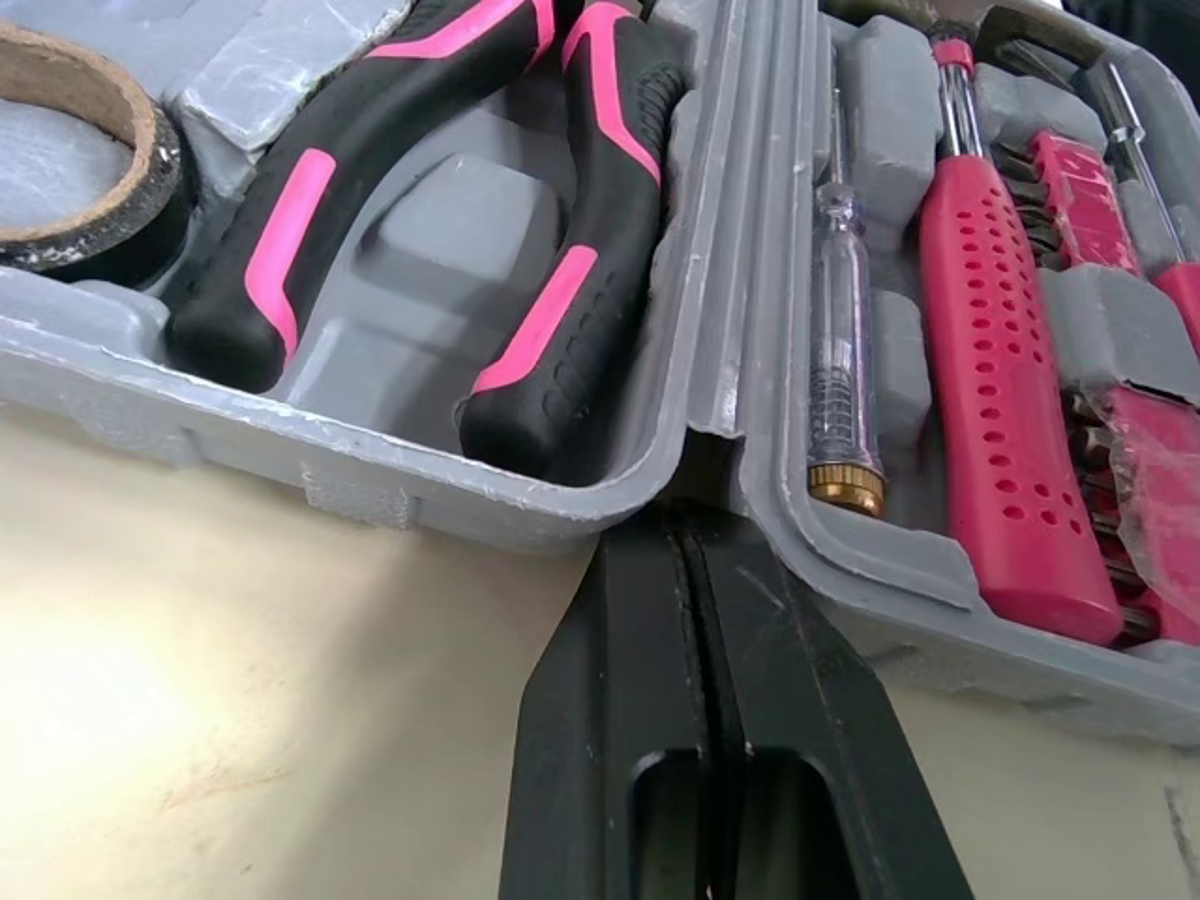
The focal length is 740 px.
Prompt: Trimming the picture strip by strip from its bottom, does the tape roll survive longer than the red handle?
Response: Yes

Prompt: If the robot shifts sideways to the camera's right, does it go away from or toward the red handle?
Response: Toward

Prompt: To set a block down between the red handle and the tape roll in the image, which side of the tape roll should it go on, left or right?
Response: Right

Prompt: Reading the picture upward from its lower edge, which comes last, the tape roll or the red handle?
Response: The tape roll

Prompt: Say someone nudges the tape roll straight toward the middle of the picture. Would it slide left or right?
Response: Right

